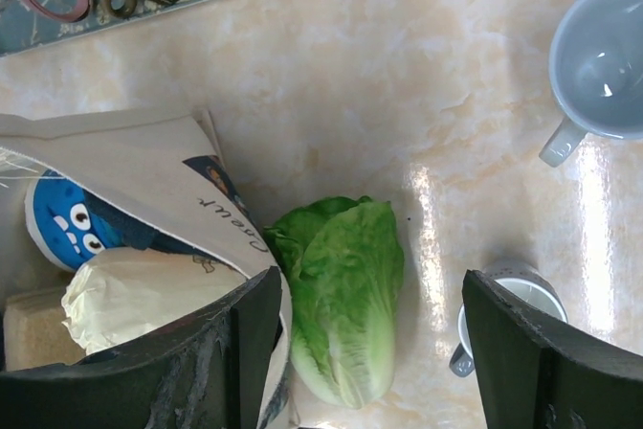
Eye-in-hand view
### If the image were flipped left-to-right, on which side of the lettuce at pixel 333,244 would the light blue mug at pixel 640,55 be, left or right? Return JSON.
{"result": "left"}

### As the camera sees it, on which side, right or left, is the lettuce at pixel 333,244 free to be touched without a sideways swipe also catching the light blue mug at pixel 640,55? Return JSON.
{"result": "left"}

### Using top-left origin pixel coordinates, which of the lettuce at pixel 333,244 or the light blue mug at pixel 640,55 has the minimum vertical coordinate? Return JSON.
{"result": "the light blue mug"}

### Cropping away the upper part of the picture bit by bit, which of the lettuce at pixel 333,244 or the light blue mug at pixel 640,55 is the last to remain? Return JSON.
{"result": "the lettuce"}

